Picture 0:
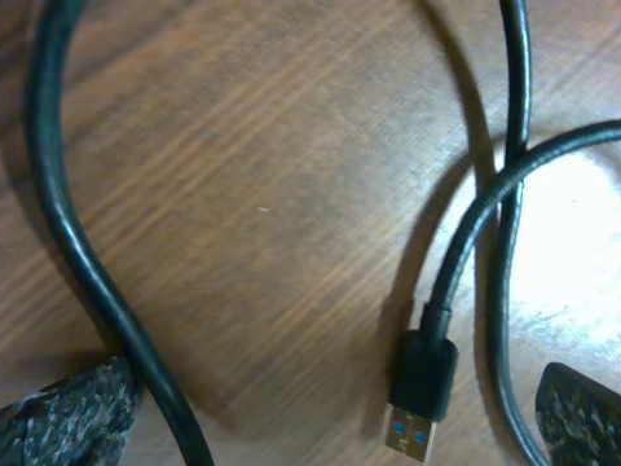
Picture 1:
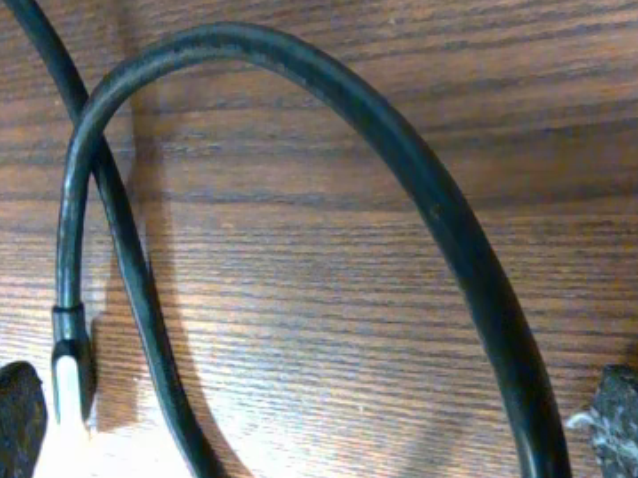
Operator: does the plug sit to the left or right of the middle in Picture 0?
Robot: Right
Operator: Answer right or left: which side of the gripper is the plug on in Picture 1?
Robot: Left
